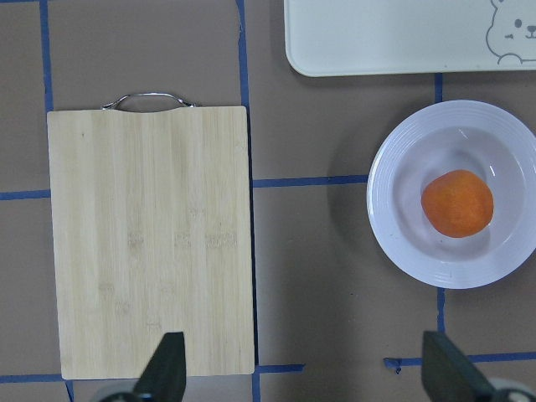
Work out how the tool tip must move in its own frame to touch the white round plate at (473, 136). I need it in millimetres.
Right 231mm / up 104mm / forward 315mm.

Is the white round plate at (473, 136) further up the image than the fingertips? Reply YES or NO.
YES.

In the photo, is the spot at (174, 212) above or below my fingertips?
Above.

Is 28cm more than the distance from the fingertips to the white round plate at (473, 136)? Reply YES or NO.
NO.

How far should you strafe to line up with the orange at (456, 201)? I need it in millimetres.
Right 191mm.

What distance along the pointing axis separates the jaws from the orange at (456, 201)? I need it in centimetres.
26.6cm.

